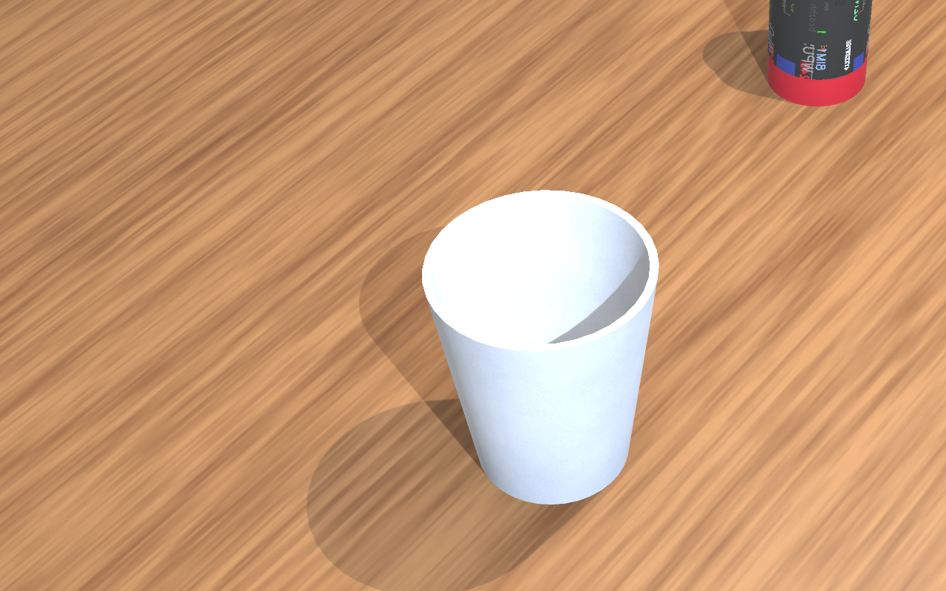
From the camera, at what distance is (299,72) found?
87.2 cm

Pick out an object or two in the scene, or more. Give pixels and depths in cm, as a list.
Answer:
- cup (539,295): 67.7 cm

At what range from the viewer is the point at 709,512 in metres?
0.659

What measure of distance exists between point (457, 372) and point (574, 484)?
0.213ft

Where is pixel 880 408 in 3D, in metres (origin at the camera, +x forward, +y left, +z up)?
(0.688, -0.153, -0.043)

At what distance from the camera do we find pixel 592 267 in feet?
2.174

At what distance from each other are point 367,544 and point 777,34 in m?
0.307

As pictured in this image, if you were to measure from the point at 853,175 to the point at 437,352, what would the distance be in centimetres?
20.1

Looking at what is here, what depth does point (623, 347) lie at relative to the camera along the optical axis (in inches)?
24.07

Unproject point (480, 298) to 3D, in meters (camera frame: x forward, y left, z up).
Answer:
(0.666, -0.003, -0.001)

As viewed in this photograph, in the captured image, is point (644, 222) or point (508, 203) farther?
point (644, 222)

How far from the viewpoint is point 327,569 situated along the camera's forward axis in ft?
2.144

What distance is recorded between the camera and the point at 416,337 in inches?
28.97

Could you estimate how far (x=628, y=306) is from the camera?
65.4cm

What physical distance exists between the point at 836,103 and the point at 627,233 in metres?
0.222

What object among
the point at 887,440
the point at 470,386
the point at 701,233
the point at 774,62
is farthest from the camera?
the point at 774,62

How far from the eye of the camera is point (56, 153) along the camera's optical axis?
2.763 feet

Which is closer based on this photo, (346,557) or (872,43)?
(346,557)
